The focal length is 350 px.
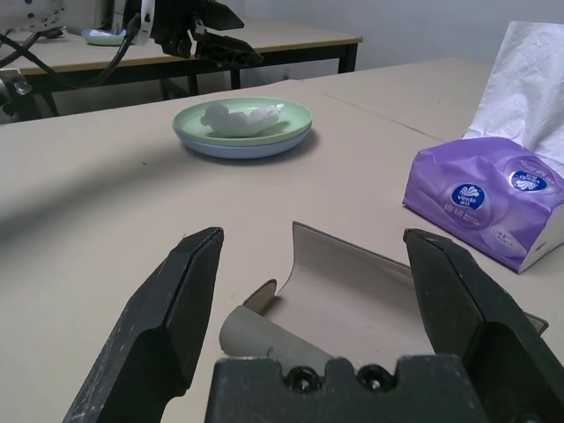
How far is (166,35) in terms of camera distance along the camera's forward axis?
354mm

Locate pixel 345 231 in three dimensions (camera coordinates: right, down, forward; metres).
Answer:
(0.061, 0.019, 0.318)

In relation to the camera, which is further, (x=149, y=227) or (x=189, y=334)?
(x=149, y=227)

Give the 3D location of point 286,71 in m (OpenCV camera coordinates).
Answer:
(0.050, -0.748, 1.881)

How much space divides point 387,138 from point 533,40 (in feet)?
0.77

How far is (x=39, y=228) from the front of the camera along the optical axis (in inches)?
12.22

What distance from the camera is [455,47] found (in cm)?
138.2

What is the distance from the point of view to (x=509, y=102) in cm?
29.4

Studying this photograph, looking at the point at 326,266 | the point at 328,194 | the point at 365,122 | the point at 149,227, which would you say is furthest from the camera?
the point at 365,122

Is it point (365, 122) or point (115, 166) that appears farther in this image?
point (365, 122)

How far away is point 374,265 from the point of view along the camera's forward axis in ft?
0.72

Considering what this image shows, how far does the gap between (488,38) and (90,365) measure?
5.165 feet

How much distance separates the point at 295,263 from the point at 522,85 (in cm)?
23.7

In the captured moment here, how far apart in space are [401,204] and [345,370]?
319 millimetres

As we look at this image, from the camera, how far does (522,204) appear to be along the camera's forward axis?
257mm

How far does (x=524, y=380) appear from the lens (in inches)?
2.71

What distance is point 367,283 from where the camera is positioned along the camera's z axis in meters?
0.23
